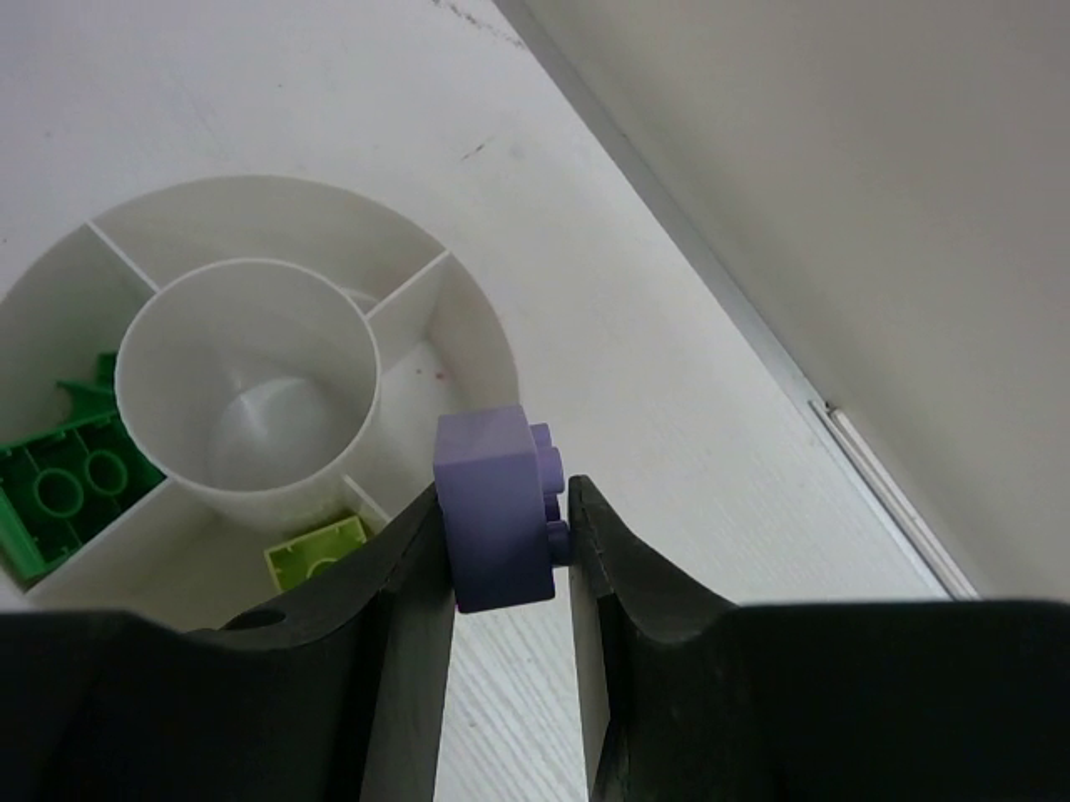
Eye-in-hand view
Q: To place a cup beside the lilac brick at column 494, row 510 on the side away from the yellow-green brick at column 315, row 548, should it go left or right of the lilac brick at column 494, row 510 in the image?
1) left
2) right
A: 2
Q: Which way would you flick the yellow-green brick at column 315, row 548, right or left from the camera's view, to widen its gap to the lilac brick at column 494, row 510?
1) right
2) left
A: 2
